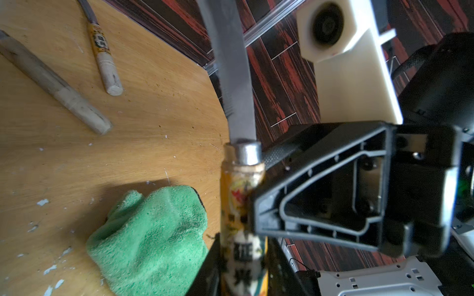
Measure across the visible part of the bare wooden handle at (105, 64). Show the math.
True size ≈ 13.2 cm
Endpoints: (92, 23), (116, 95)
Size in the image = √((116 - 92)² + (95 - 23)²) = 76 px
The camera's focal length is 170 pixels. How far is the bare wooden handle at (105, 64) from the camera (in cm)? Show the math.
Distance = focal length × true size / size in the image = 170 × 13.2 / 76 = 29.5 cm
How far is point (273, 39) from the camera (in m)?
0.660
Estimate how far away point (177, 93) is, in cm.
46.4
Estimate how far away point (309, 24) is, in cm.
9.6
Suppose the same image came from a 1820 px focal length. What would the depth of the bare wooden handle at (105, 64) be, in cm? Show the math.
Distance = focal length × true size / size in the image = 1820 × 13.2 / 76 = 316.1 cm
